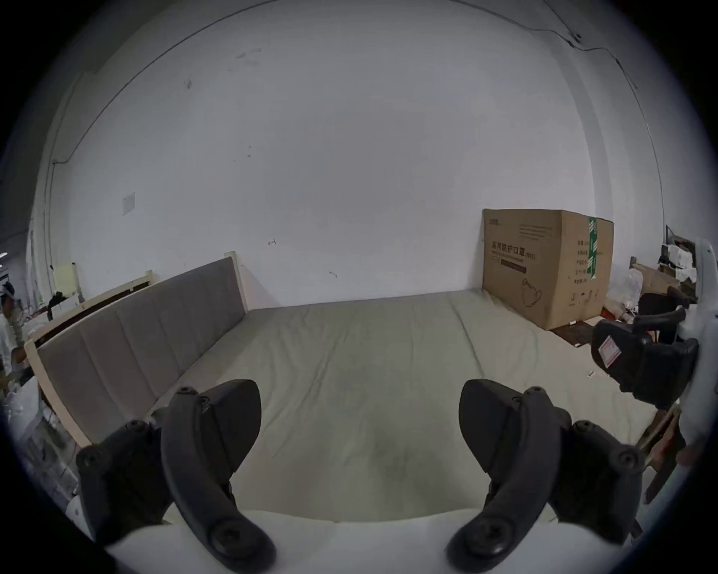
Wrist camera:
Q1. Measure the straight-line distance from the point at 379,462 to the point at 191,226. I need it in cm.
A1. approx. 155 cm

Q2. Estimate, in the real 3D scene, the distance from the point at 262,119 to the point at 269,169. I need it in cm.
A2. approx. 34 cm

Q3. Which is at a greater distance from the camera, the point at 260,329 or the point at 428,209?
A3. the point at 428,209

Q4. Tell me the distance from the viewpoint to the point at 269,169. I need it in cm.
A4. approx. 101 cm

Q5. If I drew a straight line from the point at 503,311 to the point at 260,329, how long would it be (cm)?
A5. approx. 117 cm

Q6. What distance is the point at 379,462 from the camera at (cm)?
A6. approx. 33 cm

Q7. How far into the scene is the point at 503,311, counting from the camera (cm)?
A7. approx. 86 cm

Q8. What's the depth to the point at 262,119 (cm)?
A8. approx. 90 cm

